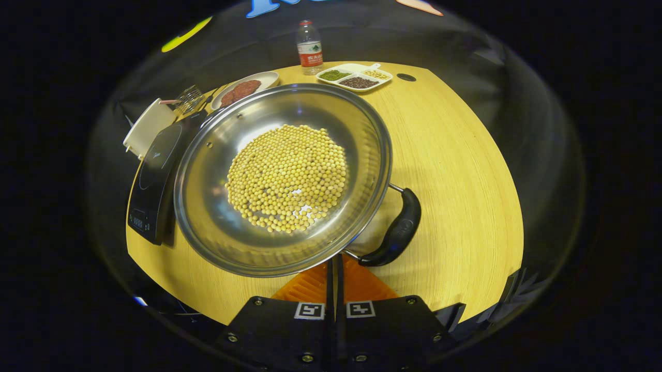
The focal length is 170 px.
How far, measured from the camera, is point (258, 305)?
61 millimetres

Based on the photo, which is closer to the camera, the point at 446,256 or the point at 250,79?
the point at 446,256

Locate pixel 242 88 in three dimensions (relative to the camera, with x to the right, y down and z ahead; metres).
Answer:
(-0.248, -0.320, 0.322)

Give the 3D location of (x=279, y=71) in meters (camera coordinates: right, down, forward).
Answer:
(-0.179, -0.455, 0.398)

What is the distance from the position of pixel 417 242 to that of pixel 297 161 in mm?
184

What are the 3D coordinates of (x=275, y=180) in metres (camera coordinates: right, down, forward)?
(-0.070, -0.014, 0.196)

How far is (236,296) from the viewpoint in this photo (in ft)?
0.494

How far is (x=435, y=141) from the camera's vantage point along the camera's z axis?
0.225 meters

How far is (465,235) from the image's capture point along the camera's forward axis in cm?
16.0

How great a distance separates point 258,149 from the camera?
21.8 cm

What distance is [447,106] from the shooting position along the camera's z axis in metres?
0.261

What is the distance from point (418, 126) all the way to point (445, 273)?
10.33 inches

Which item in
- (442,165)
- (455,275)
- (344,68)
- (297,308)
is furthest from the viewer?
(344,68)

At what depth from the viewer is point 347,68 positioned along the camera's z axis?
13.12 inches

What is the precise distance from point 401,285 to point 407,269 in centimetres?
2.3

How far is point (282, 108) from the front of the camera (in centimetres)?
21.3

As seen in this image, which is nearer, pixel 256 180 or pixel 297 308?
pixel 297 308

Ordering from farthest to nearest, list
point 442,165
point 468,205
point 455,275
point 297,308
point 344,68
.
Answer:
1. point 344,68
2. point 442,165
3. point 468,205
4. point 455,275
5. point 297,308

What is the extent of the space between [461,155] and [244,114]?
1.182 feet

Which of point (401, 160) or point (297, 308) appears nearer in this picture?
point (297, 308)

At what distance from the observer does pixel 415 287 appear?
0.145 m

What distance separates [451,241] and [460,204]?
0.059 m

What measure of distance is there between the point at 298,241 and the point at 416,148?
22.1 centimetres
